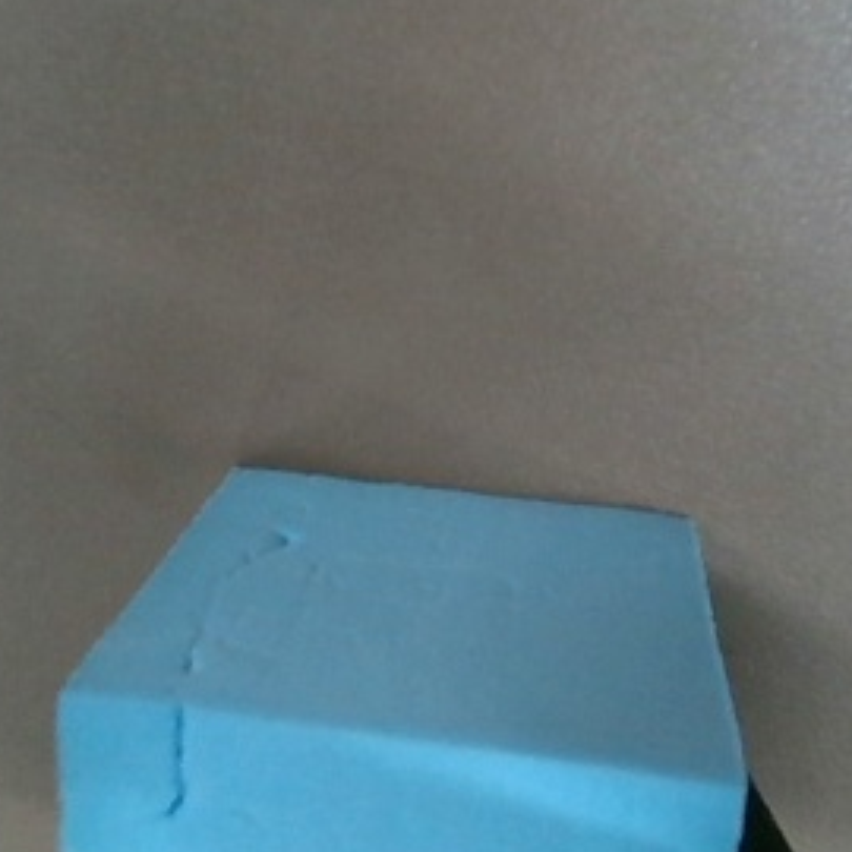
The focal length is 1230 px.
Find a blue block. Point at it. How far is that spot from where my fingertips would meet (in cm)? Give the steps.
Where the fingertips would meet: pixel (334, 787), depth ≈ 16.4 cm
Blue block: pixel (402, 755), depth ≈ 10.4 cm
Forward = object depth - fingertip depth = 10.4 - 16.4 = -6.0 cm
Right of the fingertips ≈ 1.0 cm
Down from the fingertips ≈ -2.5 cm
Straight-line distance = √(forward² + right² + down²) = √((-6.0)² + 1.0² + (-2.5)²) = 6.6 cm
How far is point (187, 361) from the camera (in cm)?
15.8
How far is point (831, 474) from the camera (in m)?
0.15
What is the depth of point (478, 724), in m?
0.11
